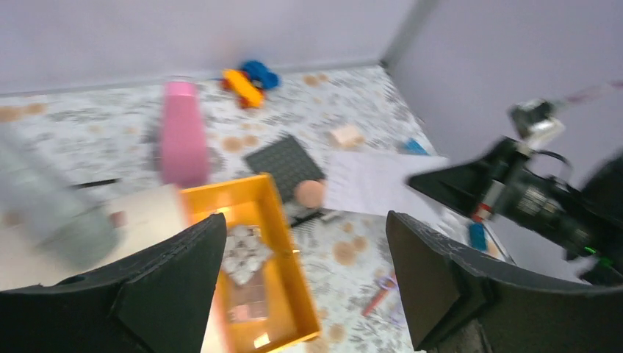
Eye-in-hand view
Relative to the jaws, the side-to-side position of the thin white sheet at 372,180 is 7.8 centimeters right.
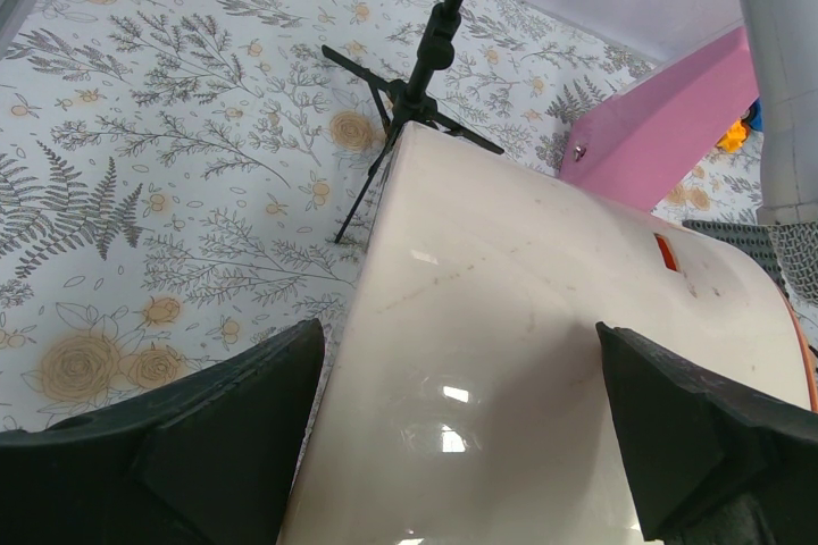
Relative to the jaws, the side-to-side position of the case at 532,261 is 2.2 centimeters right.
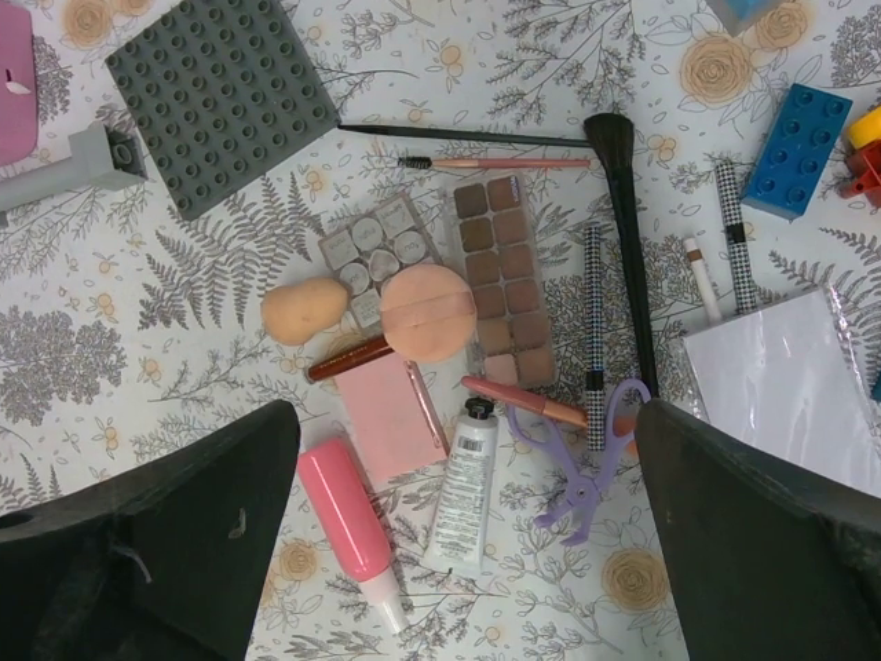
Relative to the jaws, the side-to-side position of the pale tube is 0.2 centimeters left.
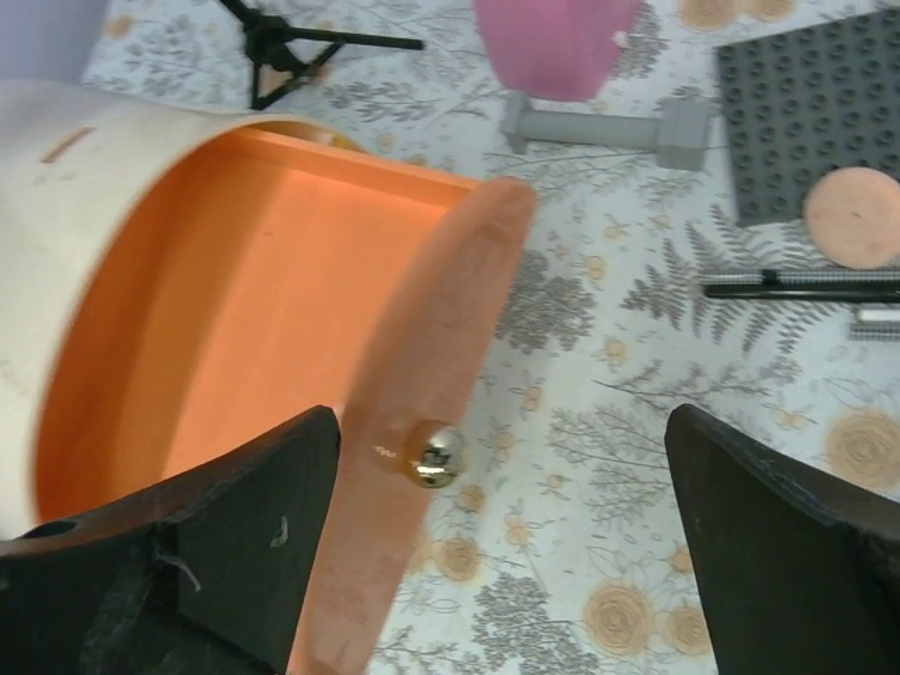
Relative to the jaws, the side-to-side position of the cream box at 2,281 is 17.1 centimeters left.
